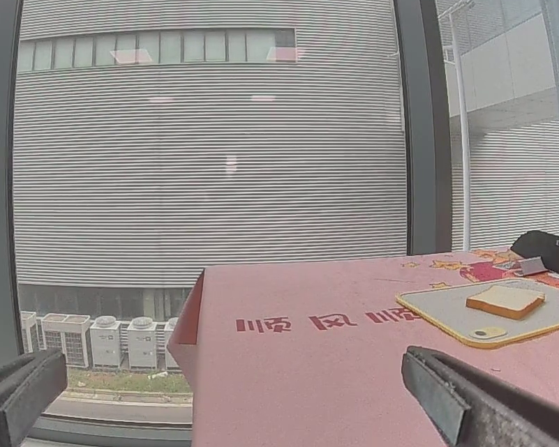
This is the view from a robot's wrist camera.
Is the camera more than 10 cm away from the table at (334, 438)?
Yes.
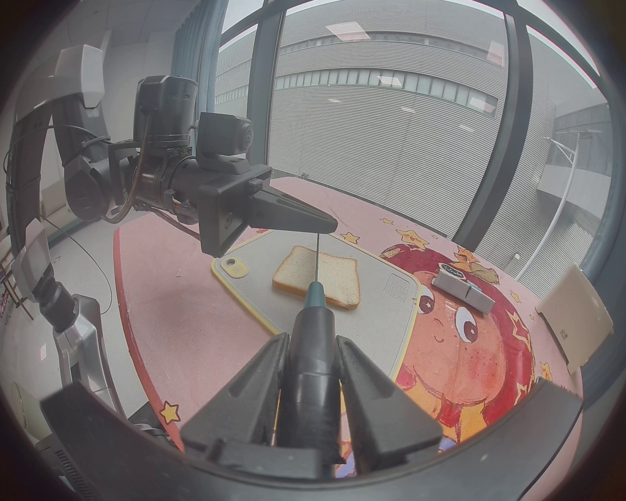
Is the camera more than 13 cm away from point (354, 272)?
Yes.
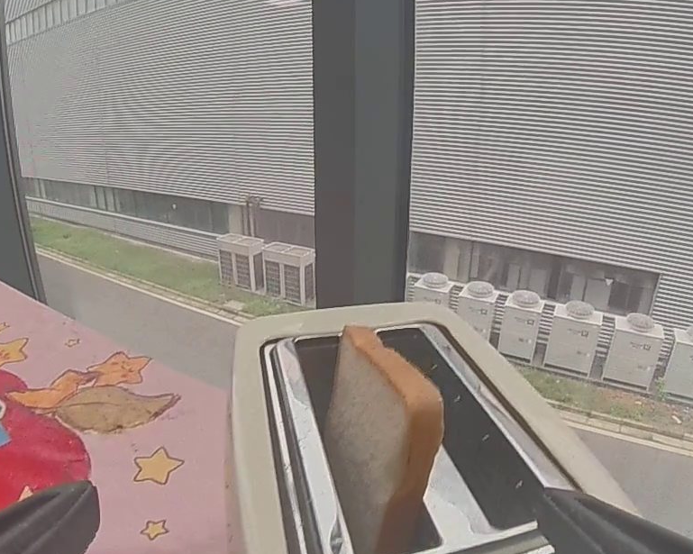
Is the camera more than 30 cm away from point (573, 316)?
Yes.
